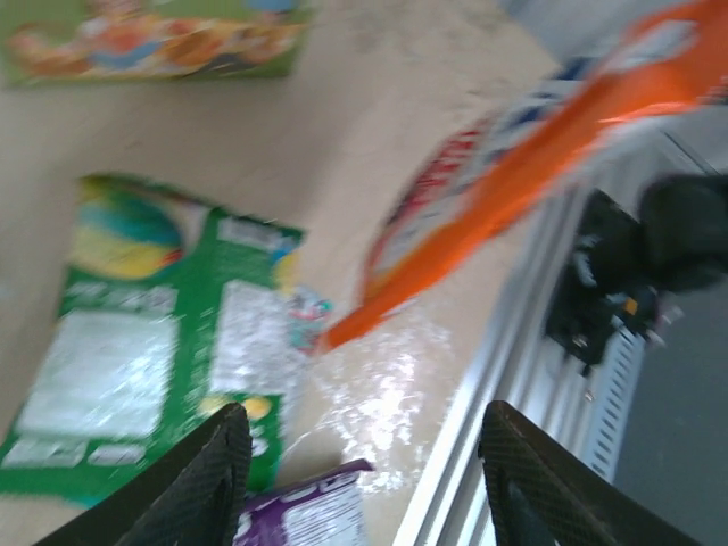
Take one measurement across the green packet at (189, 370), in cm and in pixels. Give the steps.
Real size ≈ 12.5 cm
Edges: (57, 331), (286, 400)
Apparent size = √((286 − 57)² + (400 − 331)²) = 239 px
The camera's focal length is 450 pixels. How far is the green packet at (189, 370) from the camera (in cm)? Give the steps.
Distance = focal length × real size ÷ apparent size = 450 × 12.5 ÷ 239 = 23.5 cm
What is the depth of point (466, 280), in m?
0.398
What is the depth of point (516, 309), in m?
0.414
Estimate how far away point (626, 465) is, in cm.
40.8
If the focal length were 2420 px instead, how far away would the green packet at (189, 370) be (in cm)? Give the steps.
Distance = focal length × real size ÷ apparent size = 2420 × 12.5 ÷ 239 = 126.6 cm
